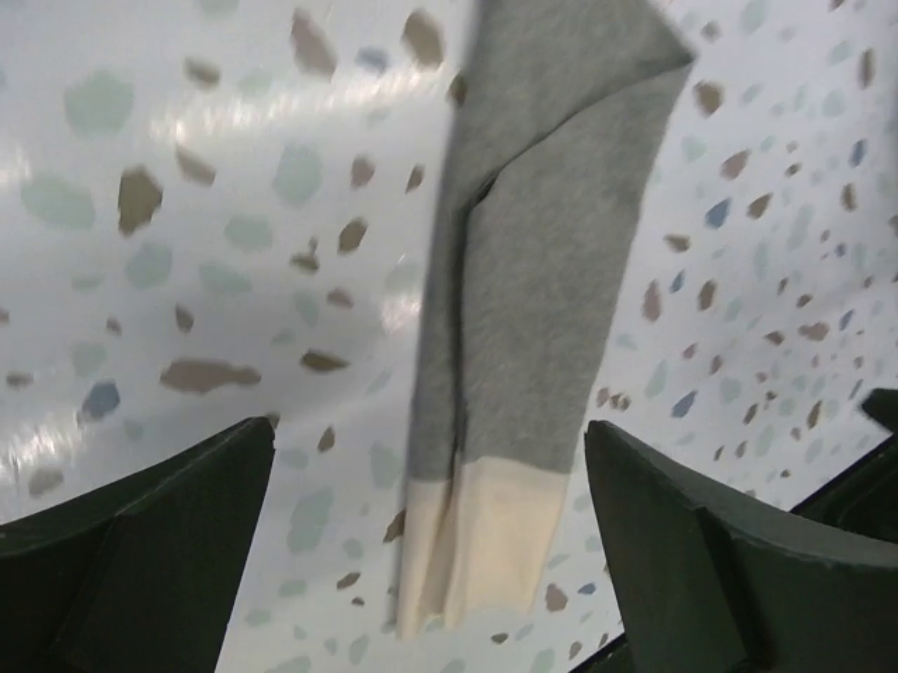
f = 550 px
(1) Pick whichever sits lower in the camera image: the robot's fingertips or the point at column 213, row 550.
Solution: the point at column 213, row 550
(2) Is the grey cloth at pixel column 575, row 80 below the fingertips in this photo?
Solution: no
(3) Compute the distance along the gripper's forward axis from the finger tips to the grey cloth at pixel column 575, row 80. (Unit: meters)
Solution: about 0.150 meters
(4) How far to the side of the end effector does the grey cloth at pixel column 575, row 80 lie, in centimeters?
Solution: 5.8 centimeters right
